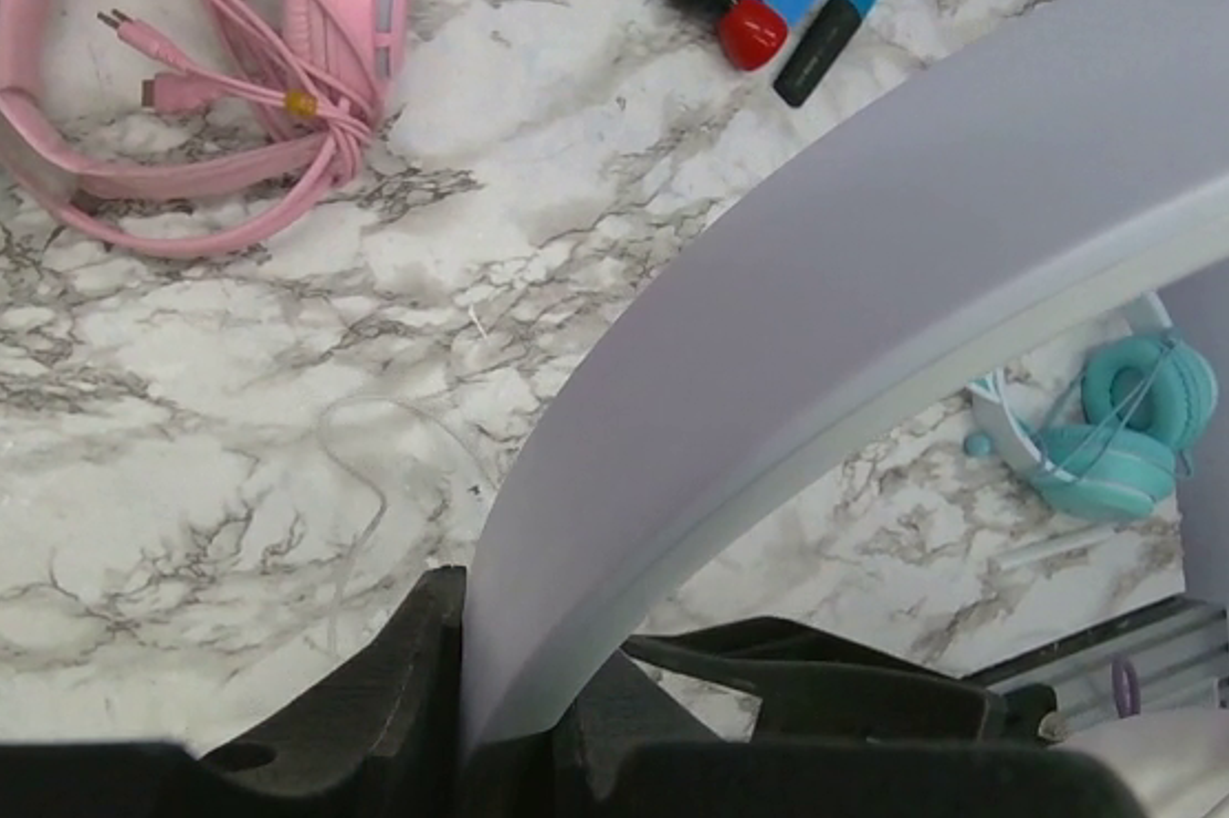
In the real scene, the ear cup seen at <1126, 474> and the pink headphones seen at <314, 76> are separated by 57.0 centimetres, point to point.
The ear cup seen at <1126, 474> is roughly 8.6 centimetres across.
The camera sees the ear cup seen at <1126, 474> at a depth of 58.9 centimetres.
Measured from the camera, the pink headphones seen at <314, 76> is 37.2 centimetres away.
